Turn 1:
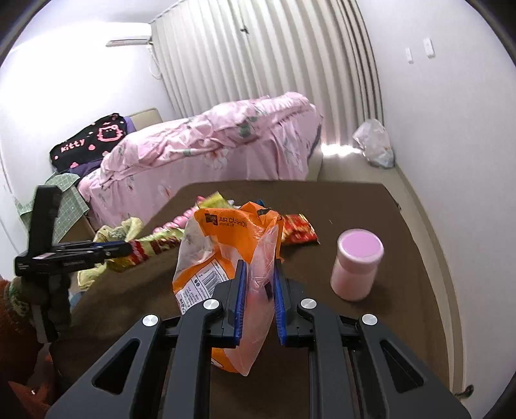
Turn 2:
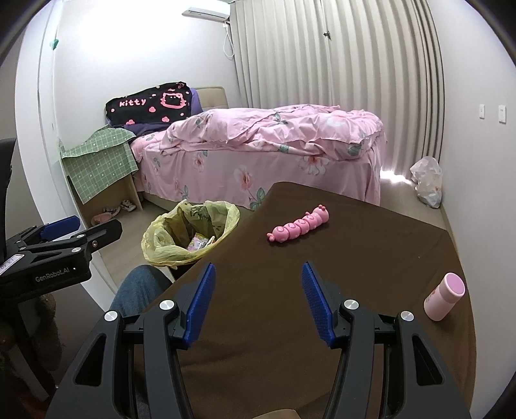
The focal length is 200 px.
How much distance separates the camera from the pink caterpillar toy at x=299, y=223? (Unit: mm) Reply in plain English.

381 millimetres from the camera.

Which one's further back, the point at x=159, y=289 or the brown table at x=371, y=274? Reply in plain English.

I'd go with the point at x=159, y=289.

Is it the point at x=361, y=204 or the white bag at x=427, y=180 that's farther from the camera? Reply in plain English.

The white bag at x=427, y=180 is further.

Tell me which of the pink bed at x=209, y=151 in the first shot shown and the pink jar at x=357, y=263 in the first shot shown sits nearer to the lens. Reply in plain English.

Closer: the pink jar

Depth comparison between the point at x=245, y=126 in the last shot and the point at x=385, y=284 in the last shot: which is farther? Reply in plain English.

Looks like the point at x=245, y=126 in the last shot.

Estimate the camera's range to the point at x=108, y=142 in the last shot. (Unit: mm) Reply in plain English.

Somewhere near 1184 millimetres.

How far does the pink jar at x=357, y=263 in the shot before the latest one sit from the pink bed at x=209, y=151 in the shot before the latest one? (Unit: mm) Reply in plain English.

approx 564 millimetres

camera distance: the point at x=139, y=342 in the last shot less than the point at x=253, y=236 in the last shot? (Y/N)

Y

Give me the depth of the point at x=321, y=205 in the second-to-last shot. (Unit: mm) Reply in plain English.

About 376 millimetres.

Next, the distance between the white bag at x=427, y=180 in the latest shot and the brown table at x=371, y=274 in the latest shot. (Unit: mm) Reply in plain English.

Estimated: 1671 millimetres.

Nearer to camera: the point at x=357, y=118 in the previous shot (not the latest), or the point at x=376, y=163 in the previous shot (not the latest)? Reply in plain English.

That's the point at x=376, y=163 in the previous shot (not the latest).

